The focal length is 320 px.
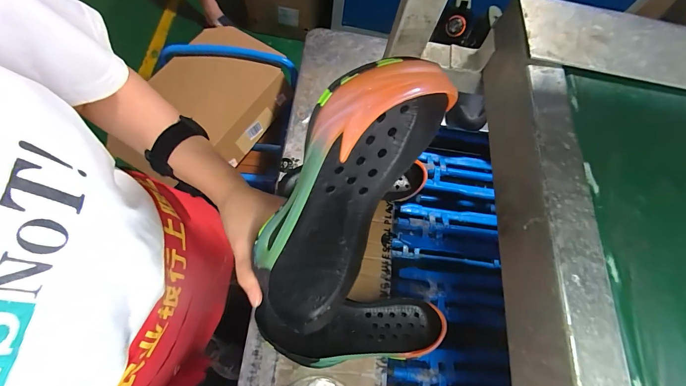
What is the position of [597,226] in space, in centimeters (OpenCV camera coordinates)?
(20.3, 2.7, 25.8)

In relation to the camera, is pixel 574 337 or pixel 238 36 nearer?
pixel 574 337

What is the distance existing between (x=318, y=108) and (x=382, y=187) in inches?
3.67

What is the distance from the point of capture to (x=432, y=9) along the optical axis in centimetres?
33.7

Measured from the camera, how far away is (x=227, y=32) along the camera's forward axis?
2.990ft

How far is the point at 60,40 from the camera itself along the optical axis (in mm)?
251

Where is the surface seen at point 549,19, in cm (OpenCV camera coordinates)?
(21.4, -17.9, 33.4)

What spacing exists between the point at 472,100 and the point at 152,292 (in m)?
0.677

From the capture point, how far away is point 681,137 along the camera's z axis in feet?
0.991

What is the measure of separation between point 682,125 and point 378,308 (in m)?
0.418

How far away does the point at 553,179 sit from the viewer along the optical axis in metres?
0.269

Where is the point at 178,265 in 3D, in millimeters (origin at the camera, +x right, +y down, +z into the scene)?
(-204, 90, 400)

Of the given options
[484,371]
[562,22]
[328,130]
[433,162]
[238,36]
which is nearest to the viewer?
[328,130]

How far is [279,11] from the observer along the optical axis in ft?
5.304

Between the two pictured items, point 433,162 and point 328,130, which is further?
point 433,162

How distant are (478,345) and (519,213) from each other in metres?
0.428

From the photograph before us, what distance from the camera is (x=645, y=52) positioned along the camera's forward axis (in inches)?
13.15

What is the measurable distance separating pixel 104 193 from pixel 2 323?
3.45 inches

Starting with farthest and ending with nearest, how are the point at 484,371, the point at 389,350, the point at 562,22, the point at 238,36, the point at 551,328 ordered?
the point at 238,36, the point at 484,371, the point at 389,350, the point at 562,22, the point at 551,328

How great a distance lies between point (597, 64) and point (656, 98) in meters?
0.069

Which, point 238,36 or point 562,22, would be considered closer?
point 562,22

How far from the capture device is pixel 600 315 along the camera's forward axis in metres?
0.231

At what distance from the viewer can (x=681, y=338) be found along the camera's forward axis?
236 millimetres
